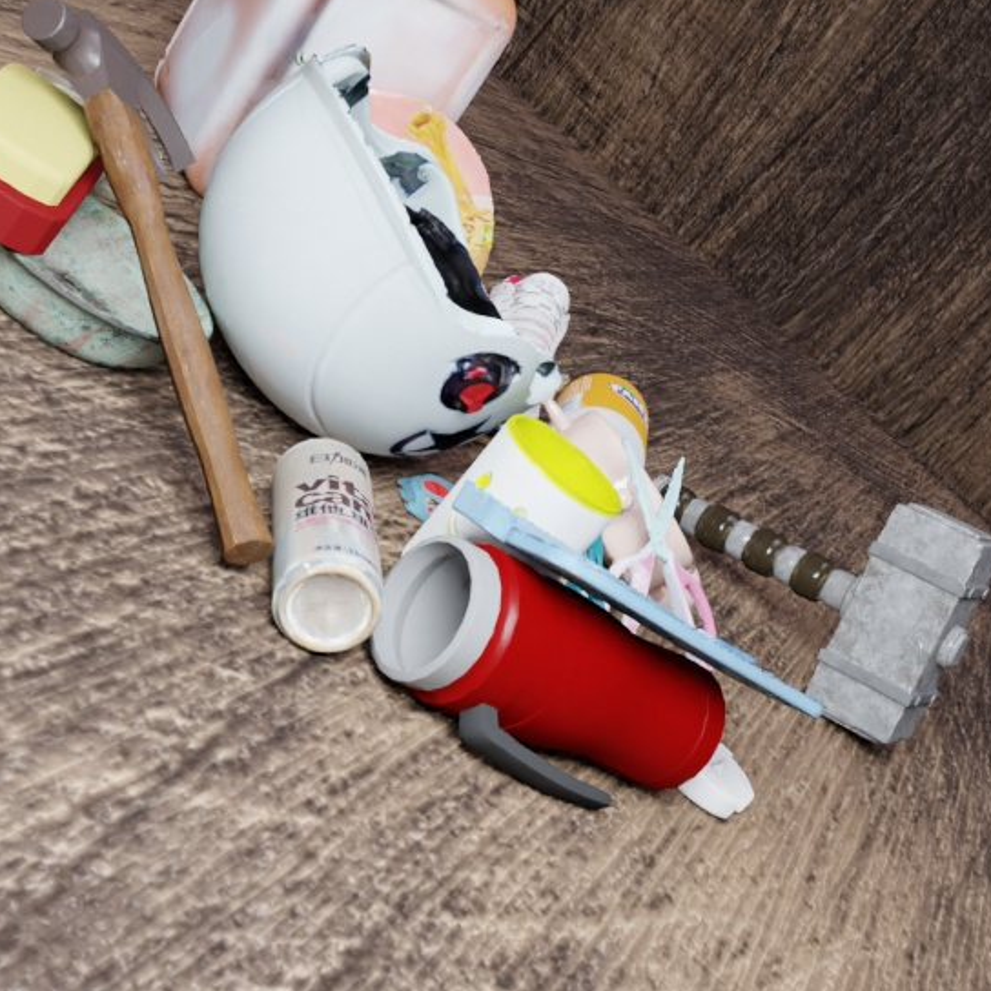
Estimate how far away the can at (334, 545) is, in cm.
83.9
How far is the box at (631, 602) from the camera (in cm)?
88.3
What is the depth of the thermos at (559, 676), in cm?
86.7
